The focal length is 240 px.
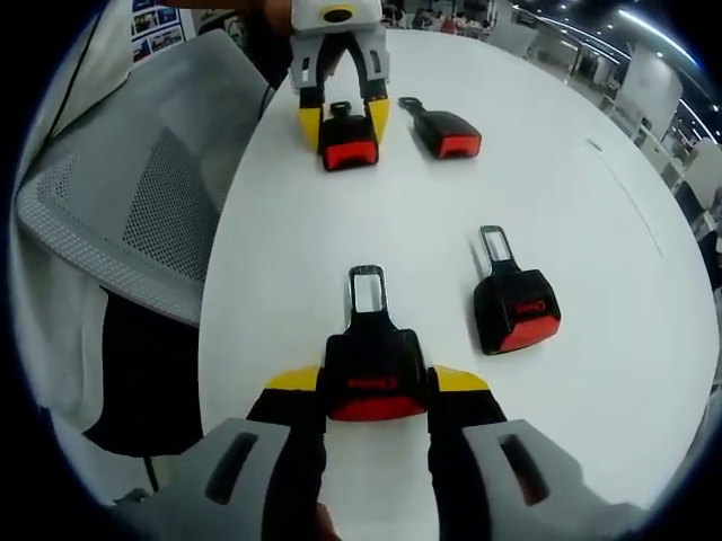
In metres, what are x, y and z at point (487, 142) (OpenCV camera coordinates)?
(0.155, -0.165, 0.250)

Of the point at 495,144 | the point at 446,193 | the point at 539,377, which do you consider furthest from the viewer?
the point at 495,144

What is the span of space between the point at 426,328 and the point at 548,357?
0.097m

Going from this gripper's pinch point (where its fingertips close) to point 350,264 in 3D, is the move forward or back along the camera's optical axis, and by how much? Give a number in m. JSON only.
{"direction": "forward", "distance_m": 0.038}

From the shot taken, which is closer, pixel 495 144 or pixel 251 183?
pixel 251 183

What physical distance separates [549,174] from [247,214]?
35.6 cm

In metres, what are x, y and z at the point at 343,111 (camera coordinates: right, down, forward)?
(-0.032, -0.207, 0.260)

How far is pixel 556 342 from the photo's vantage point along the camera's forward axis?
0.131 metres

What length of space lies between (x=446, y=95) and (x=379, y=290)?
385 mm

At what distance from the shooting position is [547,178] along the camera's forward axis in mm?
222

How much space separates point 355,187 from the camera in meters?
0.201

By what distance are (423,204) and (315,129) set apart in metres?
0.129

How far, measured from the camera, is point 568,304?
0.144 m

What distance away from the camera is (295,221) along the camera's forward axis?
7.21 inches

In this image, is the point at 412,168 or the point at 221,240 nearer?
the point at 221,240

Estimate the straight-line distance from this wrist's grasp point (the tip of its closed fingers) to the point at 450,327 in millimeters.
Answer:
57

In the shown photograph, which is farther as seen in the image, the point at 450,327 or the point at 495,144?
the point at 495,144

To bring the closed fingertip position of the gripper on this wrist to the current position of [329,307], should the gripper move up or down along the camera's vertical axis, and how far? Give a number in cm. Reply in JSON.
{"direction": "up", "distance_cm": 3.8}

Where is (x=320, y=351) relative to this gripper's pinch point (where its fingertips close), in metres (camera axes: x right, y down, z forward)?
(-0.032, -0.013, 0.010)

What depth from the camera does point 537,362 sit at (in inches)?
4.93

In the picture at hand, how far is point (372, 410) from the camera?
0.103 meters

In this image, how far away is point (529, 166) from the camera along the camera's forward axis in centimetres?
23.1

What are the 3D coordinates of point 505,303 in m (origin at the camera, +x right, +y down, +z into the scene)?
(0.079, 0.019, 0.120)

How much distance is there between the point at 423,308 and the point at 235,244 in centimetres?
15.3

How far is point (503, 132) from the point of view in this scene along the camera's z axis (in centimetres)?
26.9

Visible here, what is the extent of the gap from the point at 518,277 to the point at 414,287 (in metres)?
0.069

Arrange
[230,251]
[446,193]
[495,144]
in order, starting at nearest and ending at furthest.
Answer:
1. [230,251]
2. [446,193]
3. [495,144]
